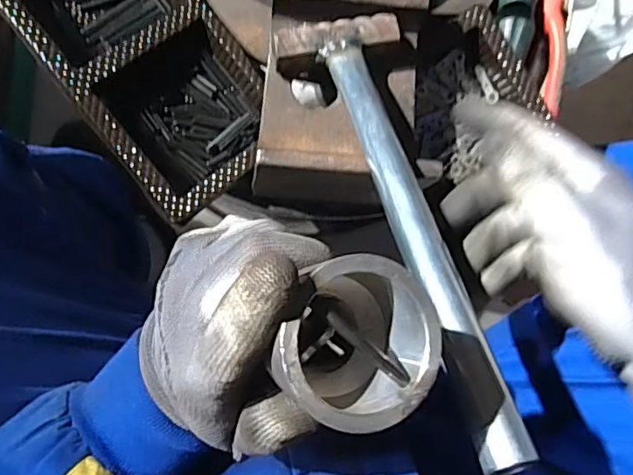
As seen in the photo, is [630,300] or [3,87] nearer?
[630,300]

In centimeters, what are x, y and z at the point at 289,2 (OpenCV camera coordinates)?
(-1.7, -15.0, 35.1)

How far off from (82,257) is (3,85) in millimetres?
338

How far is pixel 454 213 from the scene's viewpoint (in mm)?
307

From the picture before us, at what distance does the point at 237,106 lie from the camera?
16.34 inches

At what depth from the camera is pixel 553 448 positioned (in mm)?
375

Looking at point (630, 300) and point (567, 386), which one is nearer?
point (630, 300)

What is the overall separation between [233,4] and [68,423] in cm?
30.1

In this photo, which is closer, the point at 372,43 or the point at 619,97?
the point at 372,43

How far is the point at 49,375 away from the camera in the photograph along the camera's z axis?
1.012 ft

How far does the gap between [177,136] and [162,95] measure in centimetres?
3.0

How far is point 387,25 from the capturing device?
1.152 ft

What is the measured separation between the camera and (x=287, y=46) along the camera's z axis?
342 millimetres

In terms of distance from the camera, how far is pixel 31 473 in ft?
0.816

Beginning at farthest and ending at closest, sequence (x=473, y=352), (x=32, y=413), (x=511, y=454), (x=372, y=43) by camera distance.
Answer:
(x=372, y=43), (x=32, y=413), (x=473, y=352), (x=511, y=454)

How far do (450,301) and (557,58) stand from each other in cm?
28.7

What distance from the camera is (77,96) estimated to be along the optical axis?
35.4 cm

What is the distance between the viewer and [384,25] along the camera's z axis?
0.351 meters

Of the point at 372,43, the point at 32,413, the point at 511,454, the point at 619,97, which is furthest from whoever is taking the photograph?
the point at 619,97

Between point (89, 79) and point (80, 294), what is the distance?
0.141 meters

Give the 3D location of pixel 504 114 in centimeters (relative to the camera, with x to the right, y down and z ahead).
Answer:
(9.6, -6.4, 29.0)

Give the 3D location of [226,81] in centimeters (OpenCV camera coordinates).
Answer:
(-6.8, -11.7, 41.3)

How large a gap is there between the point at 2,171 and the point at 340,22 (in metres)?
0.219
